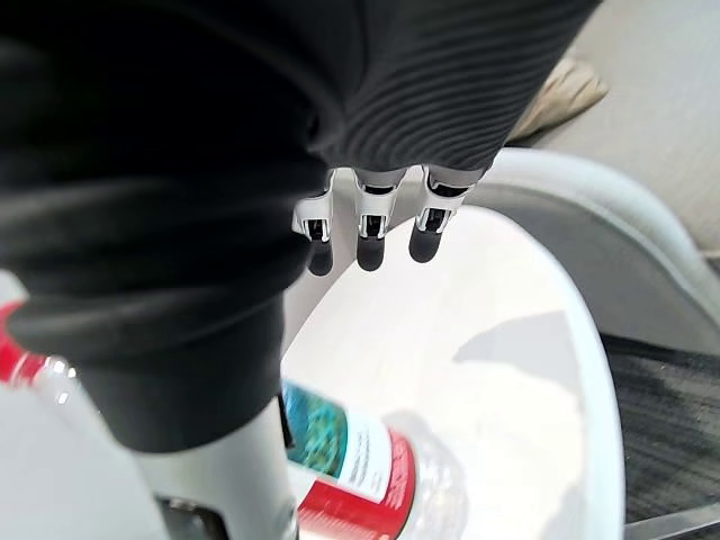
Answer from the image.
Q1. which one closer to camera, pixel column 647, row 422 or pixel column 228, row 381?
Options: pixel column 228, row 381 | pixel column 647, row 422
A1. pixel column 228, row 381

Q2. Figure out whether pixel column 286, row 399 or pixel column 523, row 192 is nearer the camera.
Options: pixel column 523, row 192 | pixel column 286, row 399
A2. pixel column 286, row 399

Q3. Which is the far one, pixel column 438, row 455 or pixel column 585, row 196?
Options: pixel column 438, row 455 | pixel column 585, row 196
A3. pixel column 585, row 196

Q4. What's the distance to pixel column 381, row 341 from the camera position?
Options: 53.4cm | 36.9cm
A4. 36.9cm

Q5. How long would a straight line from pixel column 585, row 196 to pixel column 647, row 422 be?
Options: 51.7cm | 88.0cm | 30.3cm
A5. 51.7cm

